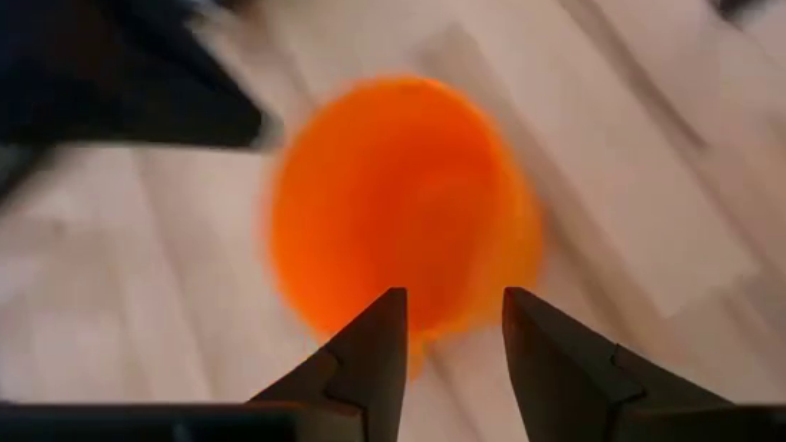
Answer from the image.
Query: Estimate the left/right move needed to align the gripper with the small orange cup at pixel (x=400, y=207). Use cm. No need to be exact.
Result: left by 2 centimeters
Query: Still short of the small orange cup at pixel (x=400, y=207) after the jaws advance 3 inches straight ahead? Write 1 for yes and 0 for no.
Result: 1
